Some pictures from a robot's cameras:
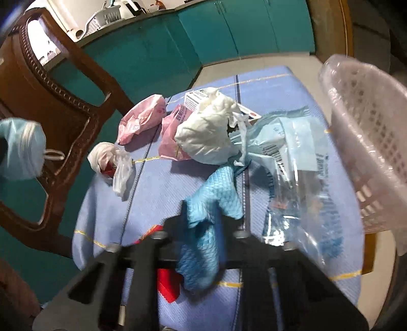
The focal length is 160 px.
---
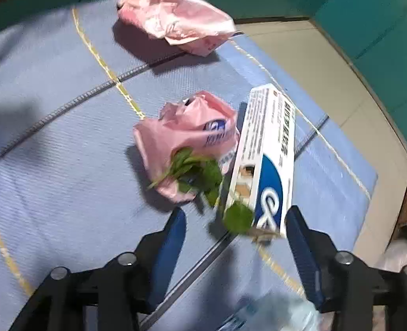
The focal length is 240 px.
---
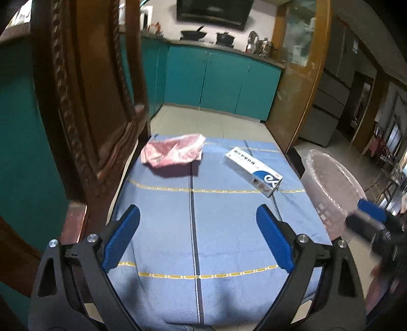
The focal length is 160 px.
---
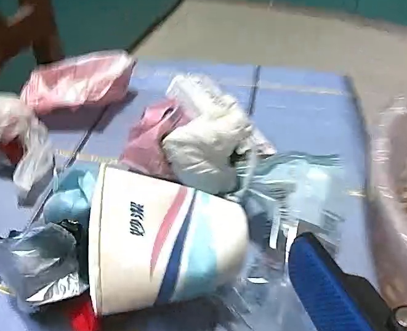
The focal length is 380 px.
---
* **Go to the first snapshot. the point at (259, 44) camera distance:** 112.3 cm.
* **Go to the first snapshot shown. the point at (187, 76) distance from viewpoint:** 121.4 cm.
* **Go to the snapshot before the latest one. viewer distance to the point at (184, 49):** 128.6 cm.
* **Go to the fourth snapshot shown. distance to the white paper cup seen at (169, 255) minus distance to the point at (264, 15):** -140.0 cm.
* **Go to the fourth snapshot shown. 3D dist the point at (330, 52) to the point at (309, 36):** 13.9 cm.
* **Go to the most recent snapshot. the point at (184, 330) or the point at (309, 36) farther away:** The point at (309, 36).
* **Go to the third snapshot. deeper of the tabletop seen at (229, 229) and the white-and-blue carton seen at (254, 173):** The white-and-blue carton.
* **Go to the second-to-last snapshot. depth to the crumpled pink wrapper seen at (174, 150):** 30.7 cm.
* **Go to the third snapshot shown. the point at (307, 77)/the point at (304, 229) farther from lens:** The point at (307, 77).
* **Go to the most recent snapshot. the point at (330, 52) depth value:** 137.6 cm.
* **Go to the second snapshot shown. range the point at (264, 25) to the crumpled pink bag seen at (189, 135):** 121.9 cm.
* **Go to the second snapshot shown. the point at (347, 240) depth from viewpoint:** 20.9 cm.
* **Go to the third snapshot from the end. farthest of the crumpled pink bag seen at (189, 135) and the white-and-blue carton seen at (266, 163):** The white-and-blue carton.
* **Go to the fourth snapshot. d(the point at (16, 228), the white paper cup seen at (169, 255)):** 15.8 cm.
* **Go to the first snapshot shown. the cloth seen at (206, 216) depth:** 11.6 cm.
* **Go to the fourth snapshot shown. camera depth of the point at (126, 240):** 19.3 cm.
